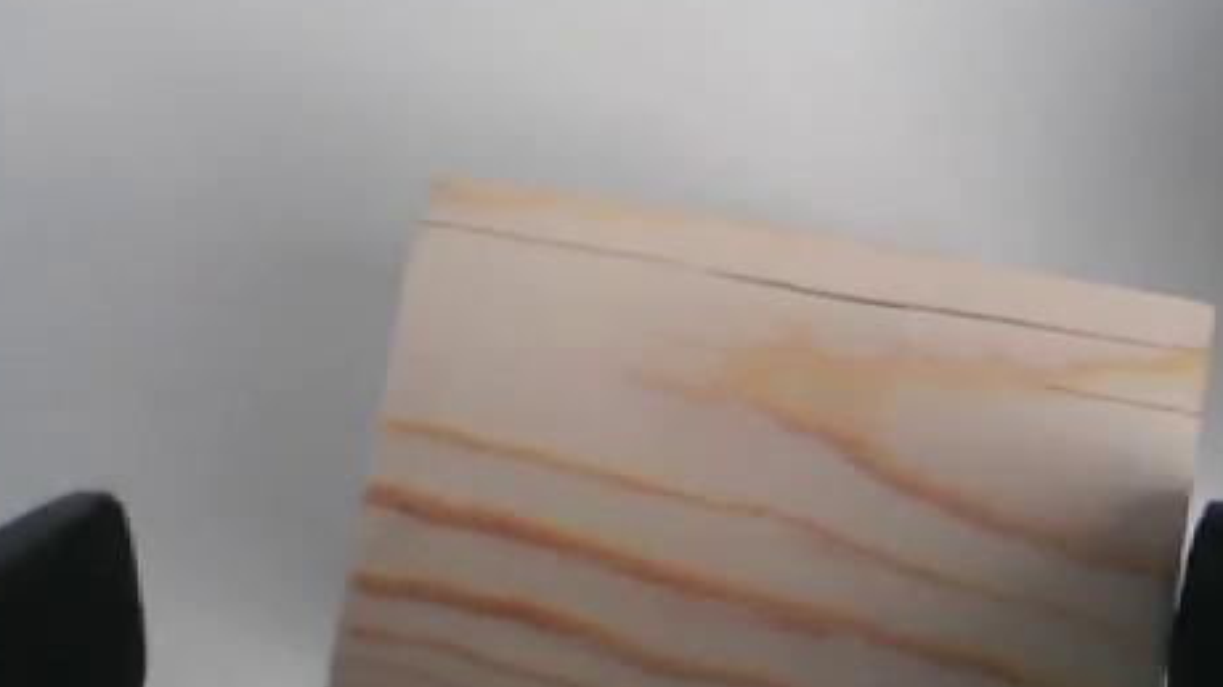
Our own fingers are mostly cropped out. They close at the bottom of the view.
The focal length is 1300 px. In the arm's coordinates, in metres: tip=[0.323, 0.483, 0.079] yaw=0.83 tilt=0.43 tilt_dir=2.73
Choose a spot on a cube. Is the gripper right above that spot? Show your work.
Cube: at (775, 587)
Where the gripper would land: (656, 661)
Error right in the image ≈ 0.010 m
Error up in the image ≈ 0.008 m
Image right, in the arm's axes = (cos(yaw), sin(yaw)) = (cos(0.83), sin(0.83)) = (0.675, 0.738)
Image up, in the arm's axes = (-sin(yaw), cos(yaw)) = (-0.738, 0.675)
Move = error right × image right + error up × image up = 0.010 × (0.675, 0.738) + 0.008 × (-0.738, 0.675) = (0.001, 0.013) m
New position = tip + move = (0.323, 0.483) + (0.001, 0.013) = (0.324, 0.496) m
Length of the move = √(0.001² + 0.013²) = 0.013 m
Lined up (within 0.02 m)? 0.013 < 0.02, so yes
